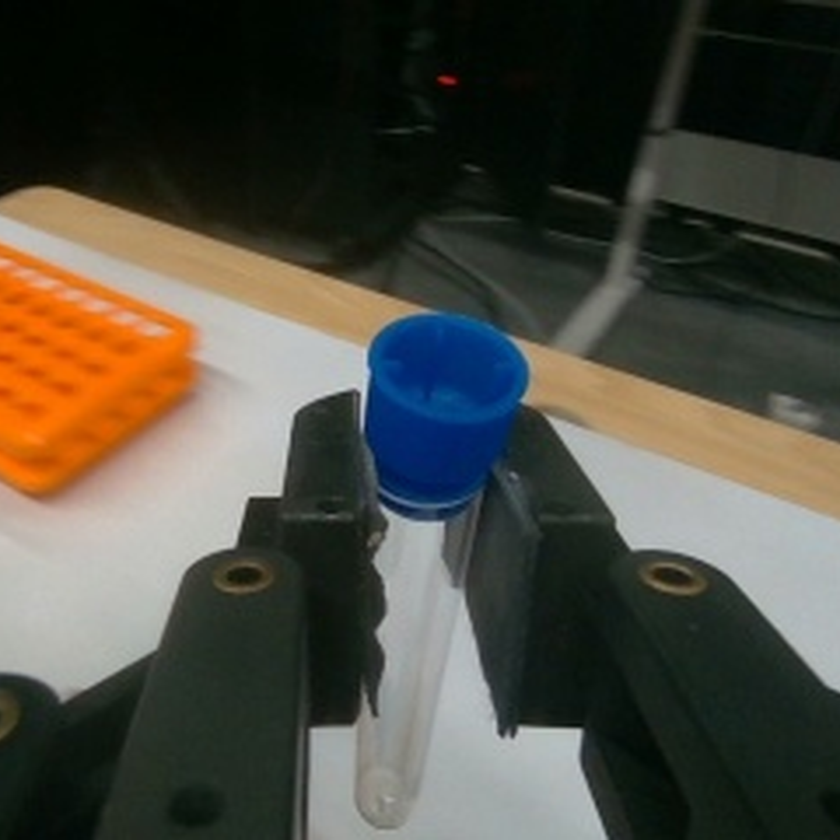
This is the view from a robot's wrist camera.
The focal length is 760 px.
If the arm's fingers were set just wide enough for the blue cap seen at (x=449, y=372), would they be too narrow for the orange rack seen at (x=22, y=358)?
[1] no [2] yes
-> [2] yes
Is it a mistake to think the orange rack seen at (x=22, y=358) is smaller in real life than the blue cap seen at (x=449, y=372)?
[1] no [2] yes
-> [2] yes
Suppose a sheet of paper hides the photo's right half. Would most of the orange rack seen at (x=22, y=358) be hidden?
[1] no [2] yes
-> [1] no
